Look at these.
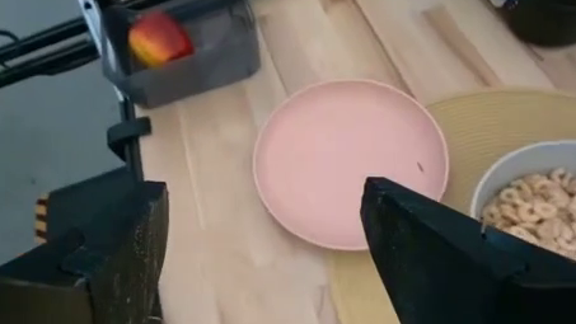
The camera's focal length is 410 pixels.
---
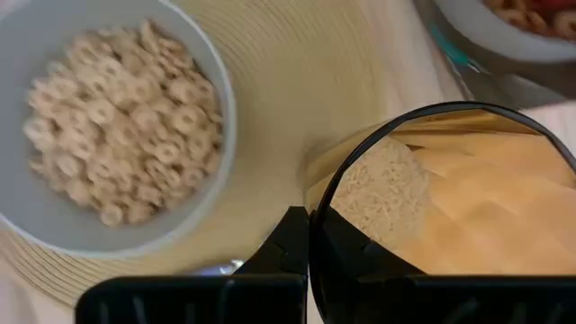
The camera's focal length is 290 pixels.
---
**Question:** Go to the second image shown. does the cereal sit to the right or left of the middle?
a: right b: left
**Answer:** b

